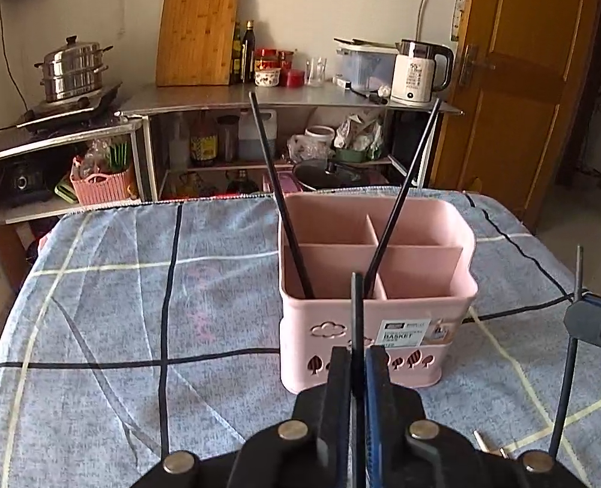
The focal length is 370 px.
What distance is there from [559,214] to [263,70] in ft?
7.293

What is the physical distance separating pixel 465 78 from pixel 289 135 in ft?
2.560

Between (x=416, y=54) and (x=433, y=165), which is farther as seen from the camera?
(x=433, y=165)

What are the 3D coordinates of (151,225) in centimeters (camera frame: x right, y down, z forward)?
(-21.7, -2.9, 50.4)

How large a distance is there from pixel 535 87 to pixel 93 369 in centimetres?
181.0

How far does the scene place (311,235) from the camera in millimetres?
312

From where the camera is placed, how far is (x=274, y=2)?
129.4 cm

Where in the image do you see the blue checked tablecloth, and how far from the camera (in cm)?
(120,304), 37.3 cm

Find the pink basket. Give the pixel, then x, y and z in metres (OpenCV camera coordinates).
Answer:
[378, 304], at (0.052, 0.041, 0.244)

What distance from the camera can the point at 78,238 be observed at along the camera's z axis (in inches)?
18.69

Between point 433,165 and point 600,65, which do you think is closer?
point 433,165

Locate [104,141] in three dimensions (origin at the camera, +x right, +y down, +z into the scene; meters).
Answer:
(-0.670, -0.347, 1.091)

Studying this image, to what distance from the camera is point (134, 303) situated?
1.236 ft

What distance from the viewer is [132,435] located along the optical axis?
0.250 m

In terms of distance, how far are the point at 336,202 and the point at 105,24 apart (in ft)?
4.971

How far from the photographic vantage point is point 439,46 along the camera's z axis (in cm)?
109.3

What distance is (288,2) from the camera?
51.34 inches

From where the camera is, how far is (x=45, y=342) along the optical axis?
0.316 metres

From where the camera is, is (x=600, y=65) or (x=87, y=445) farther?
(x=600, y=65)
